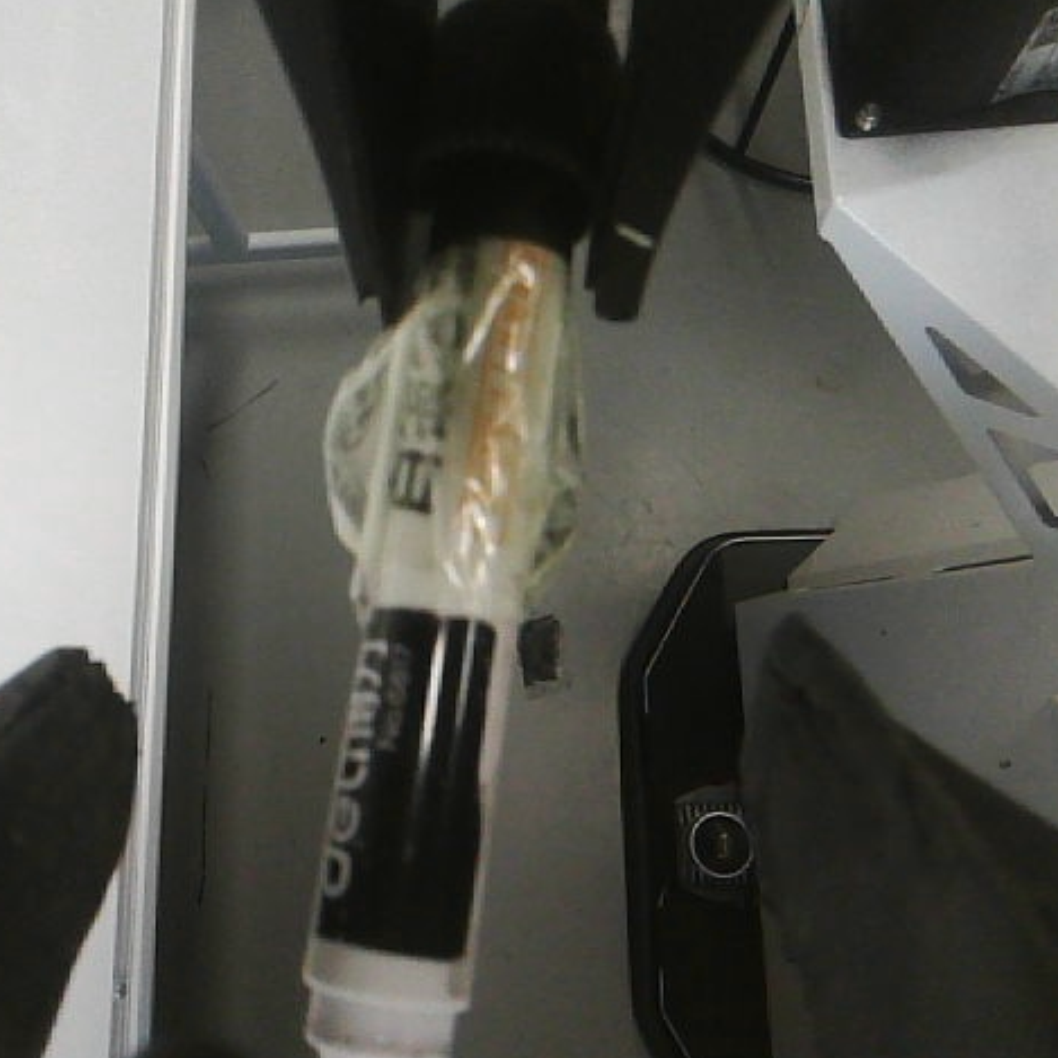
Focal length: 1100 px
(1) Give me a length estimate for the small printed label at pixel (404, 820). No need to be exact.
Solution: 3 centimeters
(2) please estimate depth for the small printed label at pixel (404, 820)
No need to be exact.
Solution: 10 centimeters
